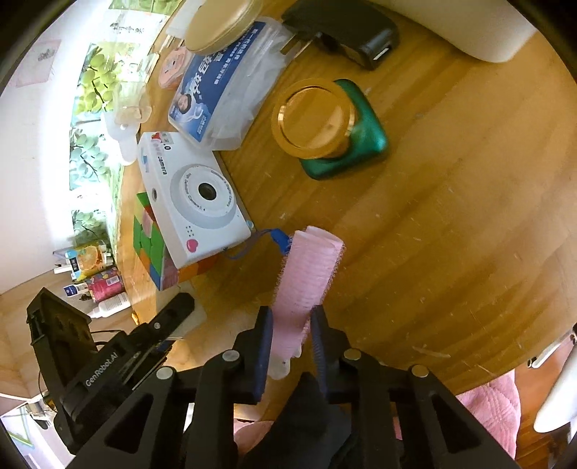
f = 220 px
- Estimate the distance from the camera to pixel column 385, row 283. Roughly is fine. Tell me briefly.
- Maybe 110 millimeters.
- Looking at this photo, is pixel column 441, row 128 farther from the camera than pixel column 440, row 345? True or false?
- false
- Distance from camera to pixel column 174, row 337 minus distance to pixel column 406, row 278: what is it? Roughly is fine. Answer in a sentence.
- It's 54 millimeters deeper.
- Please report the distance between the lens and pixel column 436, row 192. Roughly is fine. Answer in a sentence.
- Its depth is about 83 millimeters.
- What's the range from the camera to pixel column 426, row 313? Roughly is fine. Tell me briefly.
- Estimated at 101 millimeters.
